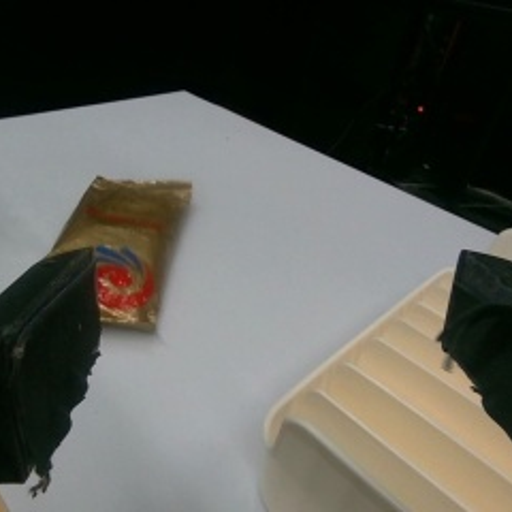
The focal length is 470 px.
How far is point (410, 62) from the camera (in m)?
1.713
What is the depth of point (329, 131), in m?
1.544
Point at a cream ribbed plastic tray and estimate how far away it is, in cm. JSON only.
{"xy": [387, 442], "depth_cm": 20.6}
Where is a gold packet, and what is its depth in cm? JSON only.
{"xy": [126, 216], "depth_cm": 38.2}
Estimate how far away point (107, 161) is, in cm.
51.8
